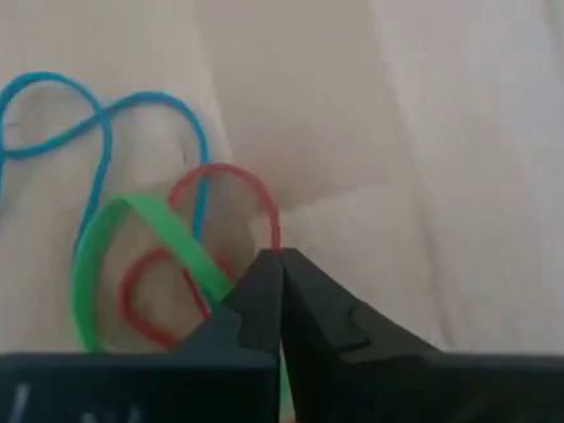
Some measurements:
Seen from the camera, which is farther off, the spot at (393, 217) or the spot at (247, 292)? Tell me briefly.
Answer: The spot at (393, 217) is deeper.
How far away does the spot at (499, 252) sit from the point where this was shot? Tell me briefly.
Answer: Approximately 12.5 centimeters.
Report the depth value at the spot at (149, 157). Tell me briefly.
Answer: Approximately 11.0 centimeters.
